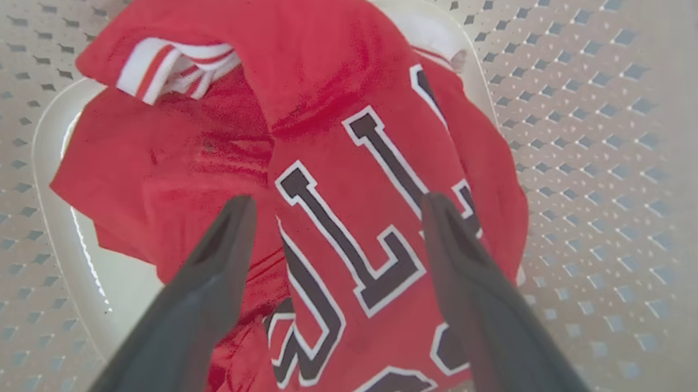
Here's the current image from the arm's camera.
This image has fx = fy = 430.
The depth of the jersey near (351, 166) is 15.7 centimeters.
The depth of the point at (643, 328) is 16.0 centimeters.
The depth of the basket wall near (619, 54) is 15.2 centimeters.
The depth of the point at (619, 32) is 14.9 centimeters.
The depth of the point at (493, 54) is 21.7 centimeters.
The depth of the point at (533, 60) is 19.4 centimeters.
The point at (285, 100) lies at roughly 15.5 centimeters from the camera.
